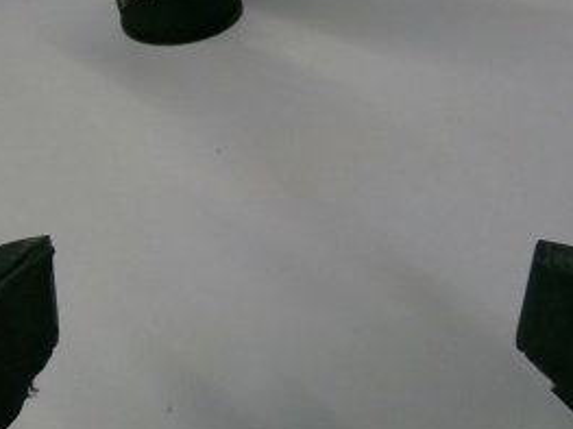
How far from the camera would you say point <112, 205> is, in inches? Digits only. 8.0
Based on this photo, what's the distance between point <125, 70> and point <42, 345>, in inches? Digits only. 9.2
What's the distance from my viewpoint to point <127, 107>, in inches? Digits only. 9.8
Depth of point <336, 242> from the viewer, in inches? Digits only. 7.2
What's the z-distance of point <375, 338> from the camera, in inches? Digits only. 6.2
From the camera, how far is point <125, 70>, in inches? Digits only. 10.8
